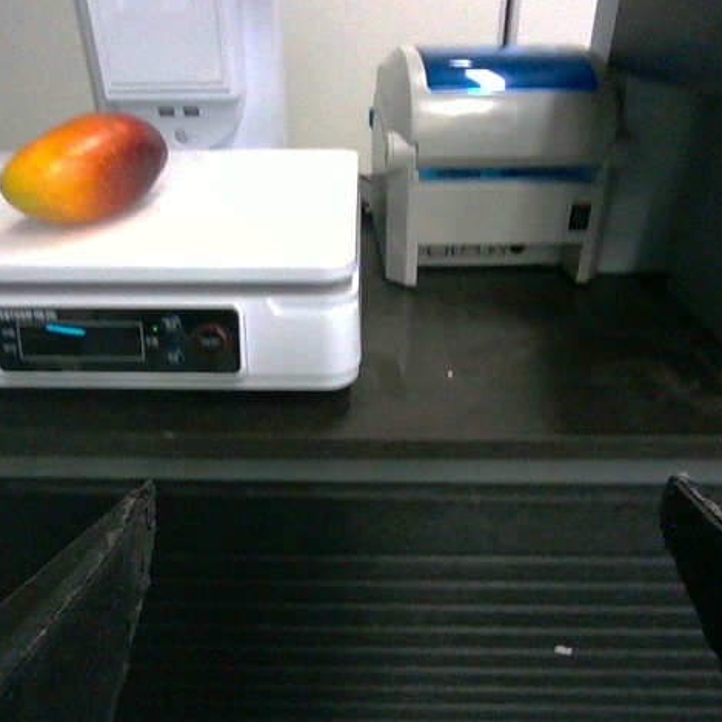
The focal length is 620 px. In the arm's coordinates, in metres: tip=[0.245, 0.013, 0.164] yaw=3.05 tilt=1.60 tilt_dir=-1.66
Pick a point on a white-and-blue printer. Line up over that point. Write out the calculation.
White-and-blue printer: pixel (494, 136)
Going straight down, the gripper lands: below the picture
Gap right in the picture ≈ 0.094 m
Gap up in the picture ≈ 0.395 m
Picture right, in the arm's axes = (cos(yaw), sin(yaw)) = (cos(3.05), sin(3.05)) = (-0.996, 0.091)
Picture up, in the arm's axes = (-sin(yaw), cos(yaw)) = (-0.091, -0.996)
Move = gap right × picture right + gap up × picture up = 0.094 × (-0.996, 0.091) + 0.395 × (-0.091, -0.996) = (-0.130, -0.385) m
Goal = tip + move = (0.245, 0.013) + (-0.130, -0.385) = (0.115, -0.372) m
Distance to move = √((-0.130)² + (-0.385)²) = 0.406 m
Lined up already (within 0.02 m)? 0.406 ≥ 0.02, so no
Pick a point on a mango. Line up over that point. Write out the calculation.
Mango: pixel (94, 163)
Going straight down, the gripper lands: below the picture
Gap right in the picture ≈ -0.152 m
Gap up in the picture ≈ 0.279 m
Picture right, in the arm's axes = (cos(yaw), sin(yaw)) = (cos(3.05), sin(3.05)) = (-0.996, 0.091)
Picture up, in the arm's axes = (-sin(yaw), cos(yaw)) = (-0.091, -0.996)
Move = gap right × picture right + gap up × picture up = -0.152 × (-0.996, 0.091) + 0.279 × (-0.091, -0.996) = (0.126, -0.292) m
Goal = tip + move = (0.245, 0.013) + (0.126, -0.292) = (0.371, -0.279) m
Distance to move = √(0.126² + (-0.292)²) = 0.318 m
Lined up already (within 0.02 m)? 0.318 ≥ 0.02, so no
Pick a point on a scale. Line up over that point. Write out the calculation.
Scale: pixel (220, 284)
Going straight down, the gripper lands: below the picture
Gap right in the picture ≈ -0.075 m
Gap up in the picture ≈ 0.222 m
Picture right, in the arm's axes = (cos(yaw), sin(yaw)) = (cos(3.05), sin(3.05)) = (-0.996, 0.091)
Picture up, in the arm's axes = (-sin(yaw), cos(yaw)) = (-0.091, -0.996)
Move = gap right × picture right + gap up × picture up = -0.075 × (-0.996, 0.091) + 0.222 × (-0.091, -0.996) = (0.054, -0.228) m
Goal = tip + move = (0.245, 0.013) + (0.054, -0.228) = (0.299, -0.215) m
Distance to move = √(0.054² + (-0.228)²) = 0.234 m
Lined up already (within 0.02 m)? 0.234 ≥ 0.02, so no
